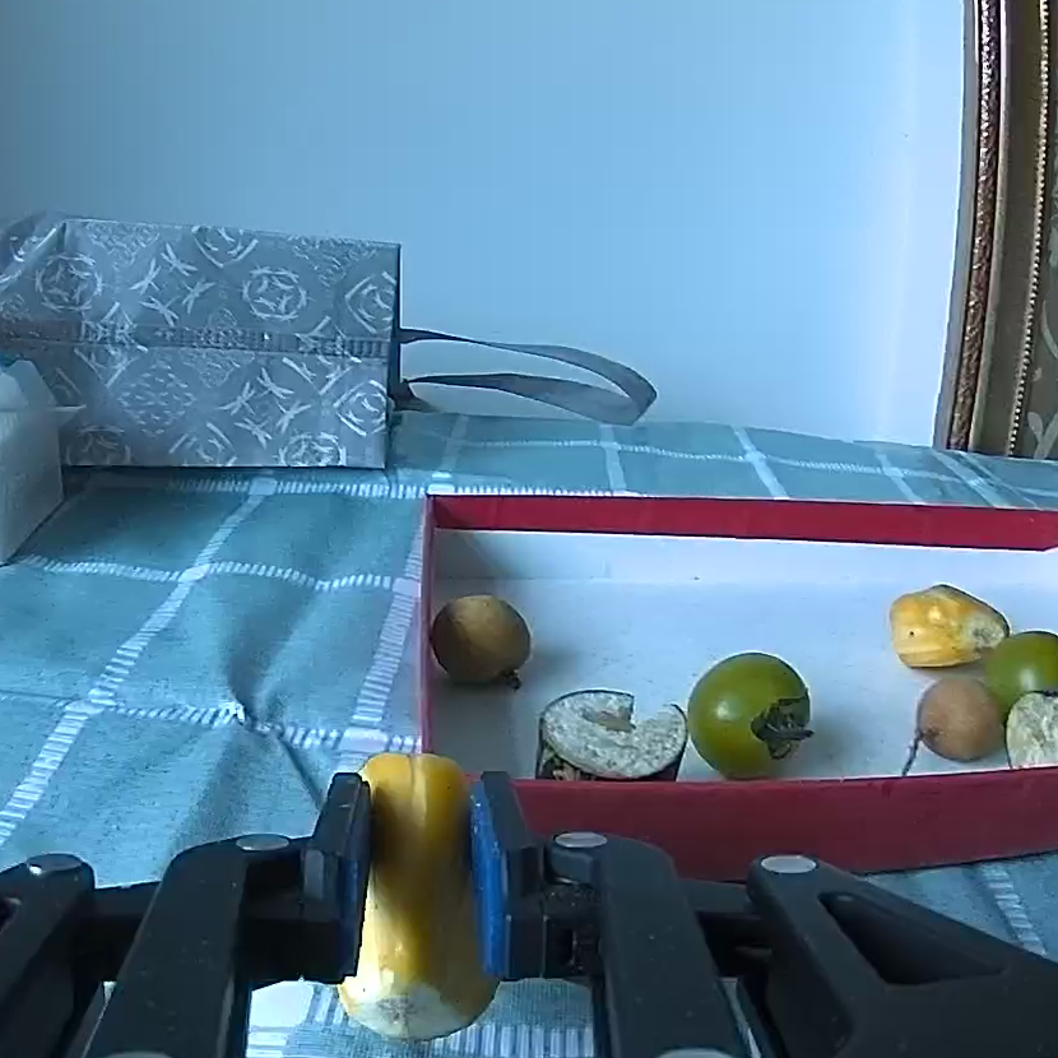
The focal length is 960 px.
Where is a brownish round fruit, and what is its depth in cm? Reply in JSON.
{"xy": [478, 640], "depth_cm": 28.8}
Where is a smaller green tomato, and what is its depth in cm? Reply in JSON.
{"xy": [1030, 669], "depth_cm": 25.7}
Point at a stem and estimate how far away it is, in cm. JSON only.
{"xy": [955, 732], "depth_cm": 24.8}
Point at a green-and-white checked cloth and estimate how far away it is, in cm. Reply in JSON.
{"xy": [46, 662], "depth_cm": 30.6}
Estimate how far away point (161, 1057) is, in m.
0.060
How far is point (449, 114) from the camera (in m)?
0.691
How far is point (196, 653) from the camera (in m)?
0.312
